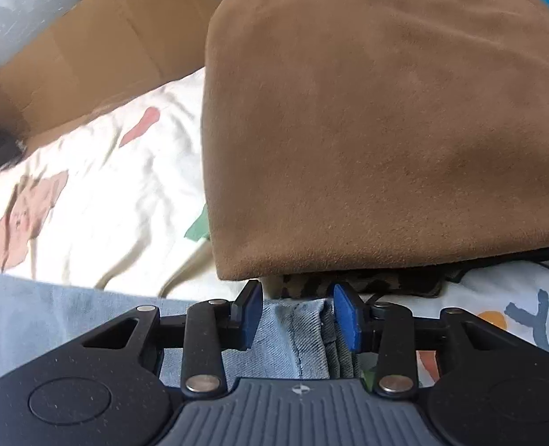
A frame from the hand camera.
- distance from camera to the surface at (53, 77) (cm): 54.0
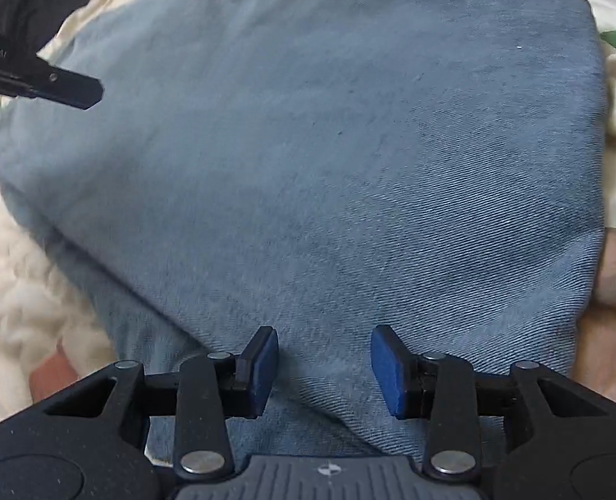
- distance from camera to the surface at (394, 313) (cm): 15.5
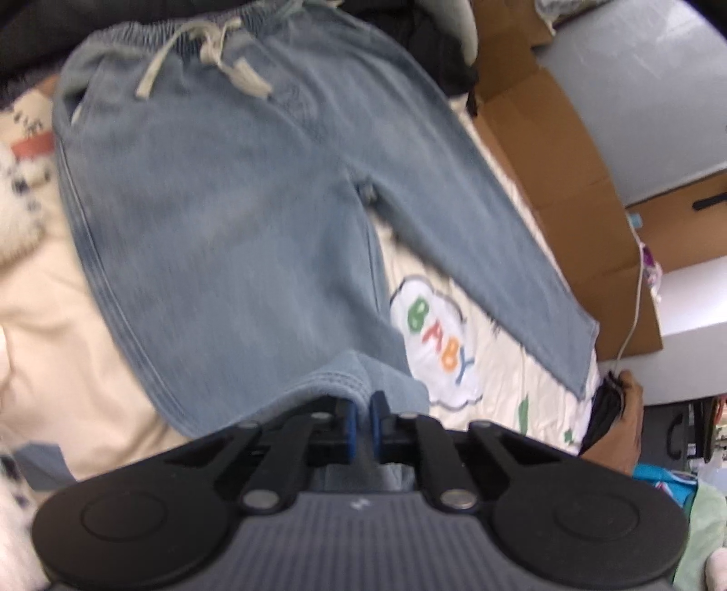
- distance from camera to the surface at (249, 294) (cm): 28.1
